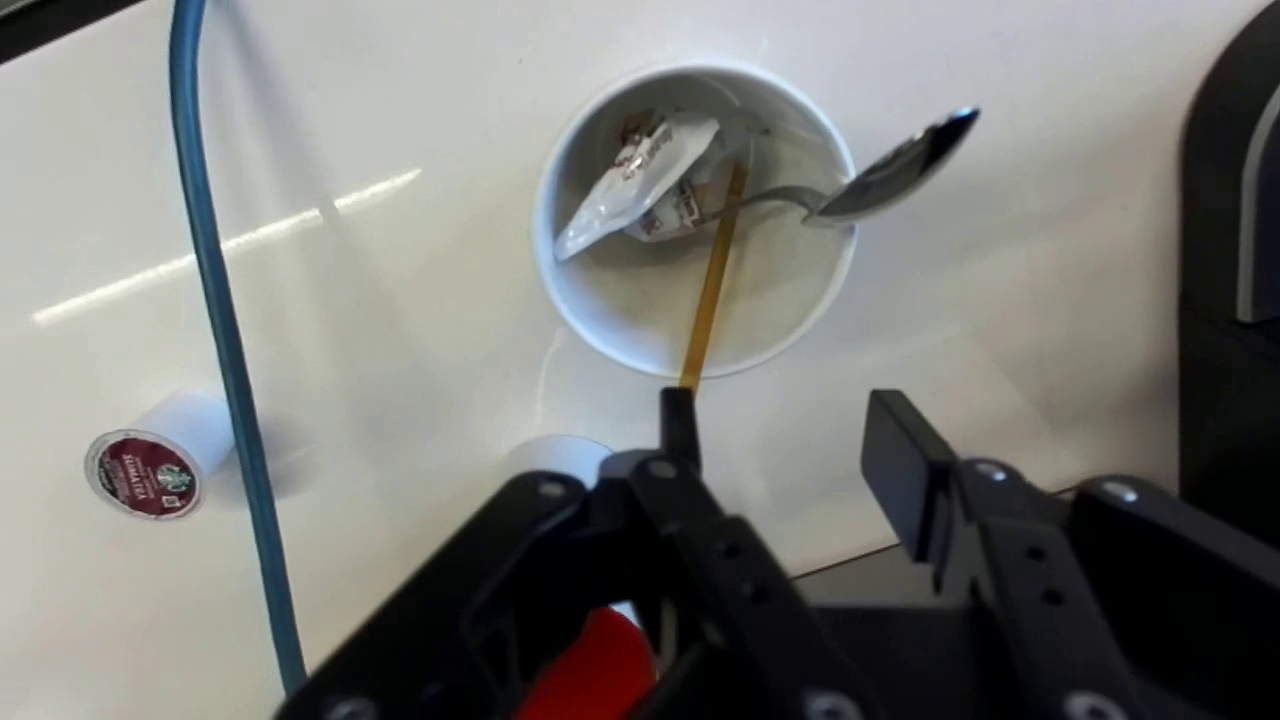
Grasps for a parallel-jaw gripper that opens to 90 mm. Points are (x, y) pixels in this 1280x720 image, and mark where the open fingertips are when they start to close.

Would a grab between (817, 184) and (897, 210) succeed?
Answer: Yes

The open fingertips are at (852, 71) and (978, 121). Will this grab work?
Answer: Yes

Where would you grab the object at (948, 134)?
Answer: [[825, 138], [922, 191]]

